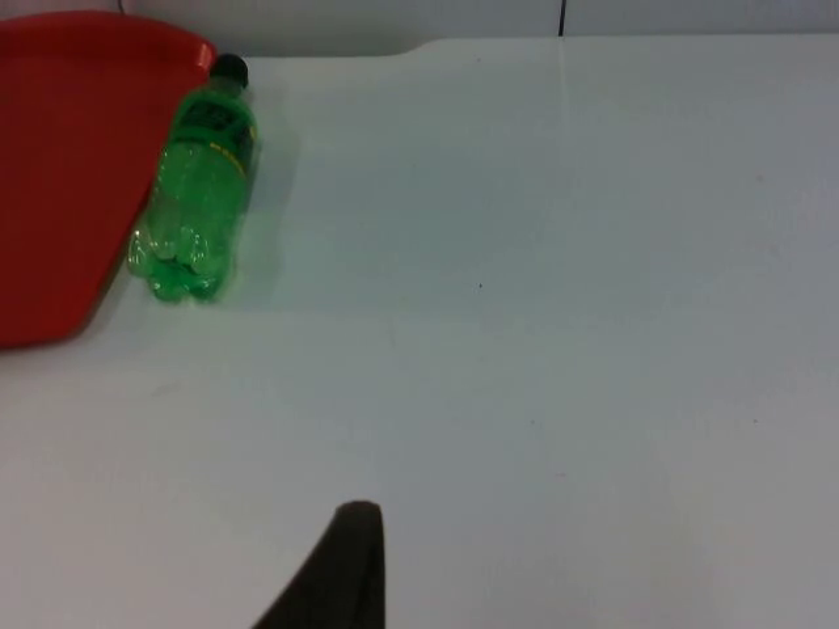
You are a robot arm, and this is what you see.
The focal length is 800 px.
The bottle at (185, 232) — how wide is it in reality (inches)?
roughly 2.4 inches
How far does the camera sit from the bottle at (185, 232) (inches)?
Approximately 20.0 inches.
